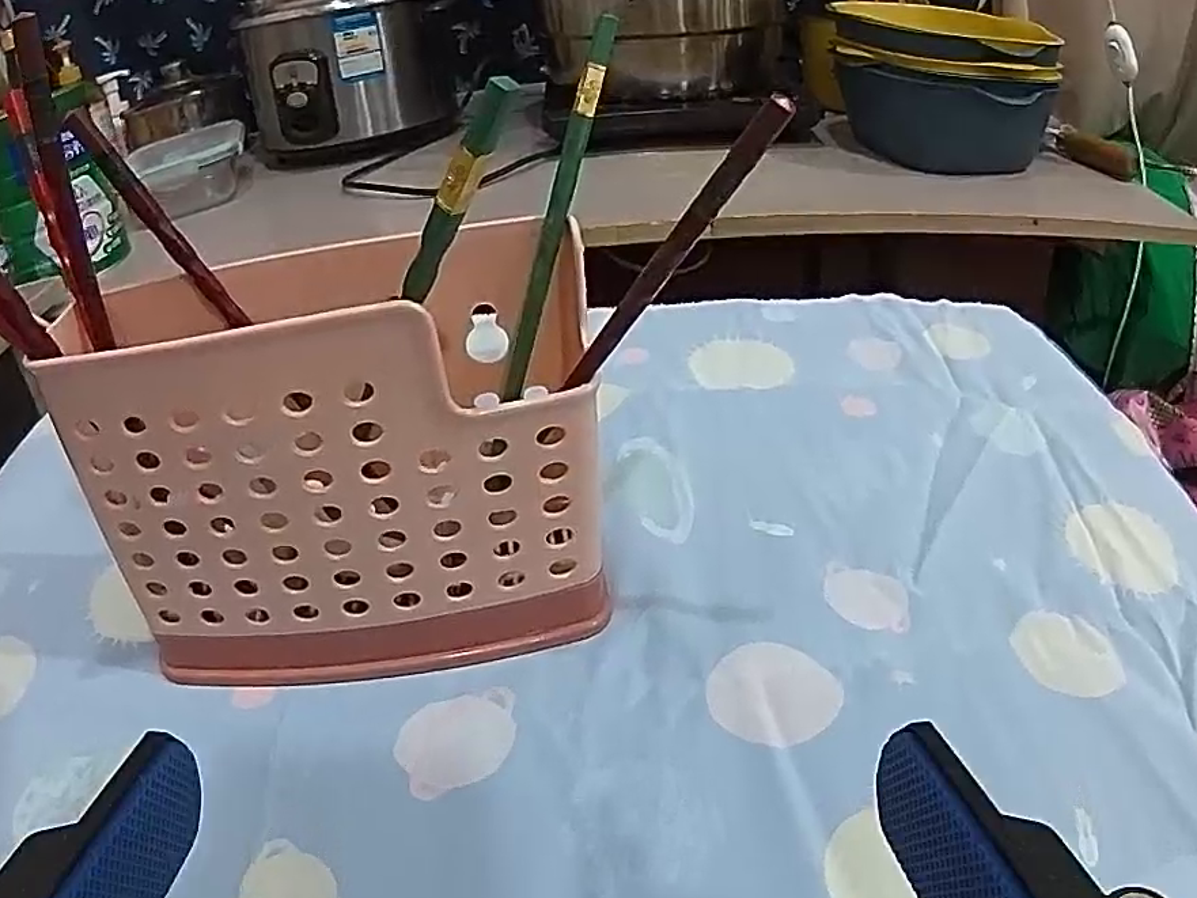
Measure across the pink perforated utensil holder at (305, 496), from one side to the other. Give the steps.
True span ~ 16.0 cm
Opposite edges: (291, 254), (359, 677)
Apparent span = sqrt((359 - 291)**2 + (677 - 254)**2) = 428 px
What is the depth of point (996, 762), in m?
0.248
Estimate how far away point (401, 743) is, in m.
0.285
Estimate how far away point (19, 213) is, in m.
0.644
